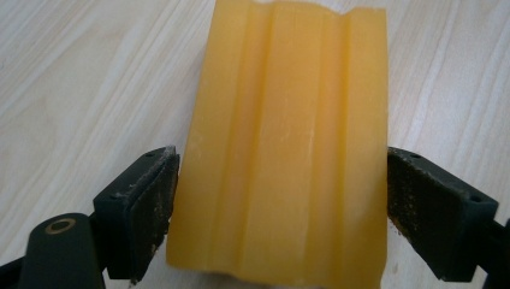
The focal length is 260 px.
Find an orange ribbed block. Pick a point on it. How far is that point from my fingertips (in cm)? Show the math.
Where the fingertips would meet: at (277, 162), depth ≈ 11.4 cm
Orange ribbed block: at (278, 222), depth ≈ 8.5 cm
Forward = object depth - fingertip depth = 8.5 - 11.4 = -2.9 cm
Right of the fingertips ≈ -0.2 cm
Down from the fingertips ≈ 1.8 cm
Straight-line distance = sqrt(forward^2 + right^2 + down^2) = sqrt((-2.9)^2 + (-0.2)^2 + 1.8^2) = 3.4 cm
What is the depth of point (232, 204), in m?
0.087
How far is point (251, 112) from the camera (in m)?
0.094
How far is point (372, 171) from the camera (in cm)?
8.8
